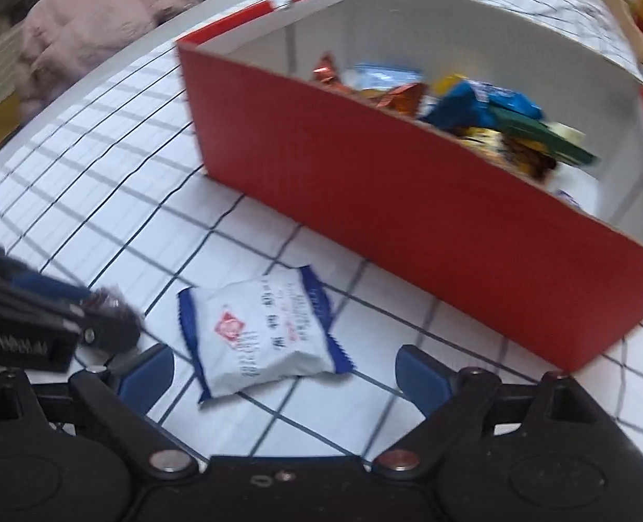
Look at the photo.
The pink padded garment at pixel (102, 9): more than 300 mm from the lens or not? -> yep
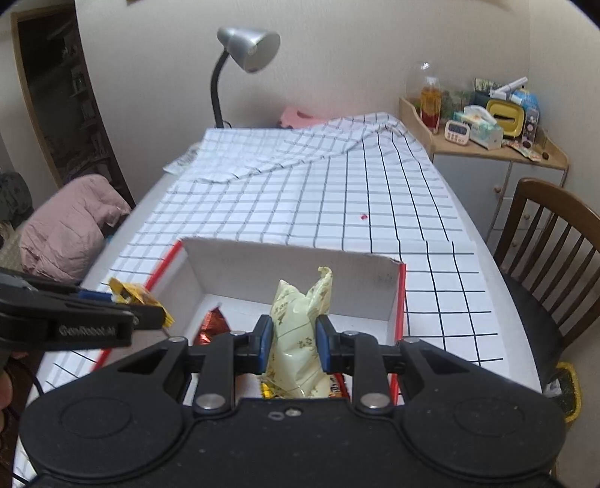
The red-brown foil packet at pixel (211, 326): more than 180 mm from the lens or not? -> yep
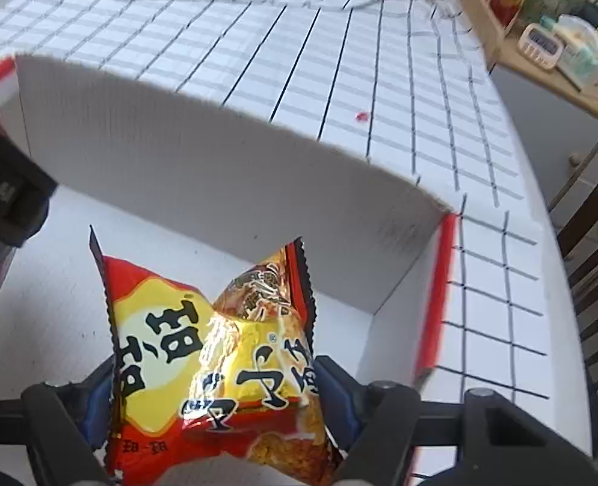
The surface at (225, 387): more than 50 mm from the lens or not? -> yep
